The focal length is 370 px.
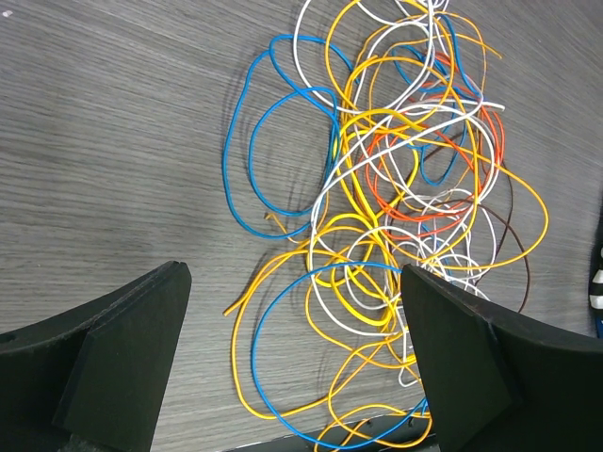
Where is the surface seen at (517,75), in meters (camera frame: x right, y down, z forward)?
(0.211, -0.150, 0.359)

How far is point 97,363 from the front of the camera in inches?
3.23

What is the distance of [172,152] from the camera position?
0.194 meters

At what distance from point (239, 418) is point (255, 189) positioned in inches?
5.70

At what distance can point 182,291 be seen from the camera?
142mm

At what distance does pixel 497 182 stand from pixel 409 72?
0.156 m

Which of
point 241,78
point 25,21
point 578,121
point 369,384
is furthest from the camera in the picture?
point 578,121

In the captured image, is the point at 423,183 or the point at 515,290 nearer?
the point at 423,183

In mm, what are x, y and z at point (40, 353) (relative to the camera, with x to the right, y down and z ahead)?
(-46, 22, 64)

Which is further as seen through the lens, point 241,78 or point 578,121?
point 578,121

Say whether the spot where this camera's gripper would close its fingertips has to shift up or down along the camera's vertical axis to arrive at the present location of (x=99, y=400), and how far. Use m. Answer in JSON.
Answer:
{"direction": "down", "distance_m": 0.021}

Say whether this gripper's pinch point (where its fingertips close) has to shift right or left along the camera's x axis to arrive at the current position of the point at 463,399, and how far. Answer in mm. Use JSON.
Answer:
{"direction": "right", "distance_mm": 45}

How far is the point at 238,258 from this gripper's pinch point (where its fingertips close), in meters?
0.079

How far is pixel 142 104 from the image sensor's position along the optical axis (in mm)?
184

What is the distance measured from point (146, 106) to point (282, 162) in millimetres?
82

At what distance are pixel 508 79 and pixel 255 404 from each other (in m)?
0.361

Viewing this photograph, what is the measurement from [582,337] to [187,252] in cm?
17.7

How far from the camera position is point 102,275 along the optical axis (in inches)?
7.17

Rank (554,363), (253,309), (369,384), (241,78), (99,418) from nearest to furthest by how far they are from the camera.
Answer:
(554,363), (99,418), (241,78), (253,309), (369,384)

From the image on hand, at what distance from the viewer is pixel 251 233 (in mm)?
223

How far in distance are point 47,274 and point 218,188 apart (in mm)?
92

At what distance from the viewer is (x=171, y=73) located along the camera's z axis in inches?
7.45

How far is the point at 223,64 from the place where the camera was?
203mm

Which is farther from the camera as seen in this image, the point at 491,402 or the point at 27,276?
the point at 27,276

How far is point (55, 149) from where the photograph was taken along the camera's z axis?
0.166 meters

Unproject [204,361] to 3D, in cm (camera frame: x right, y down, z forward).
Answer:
(-5.7, 7.8, 21.6)

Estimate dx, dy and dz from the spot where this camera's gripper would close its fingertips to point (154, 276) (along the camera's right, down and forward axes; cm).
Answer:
(-4.5, -0.2, -2.7)
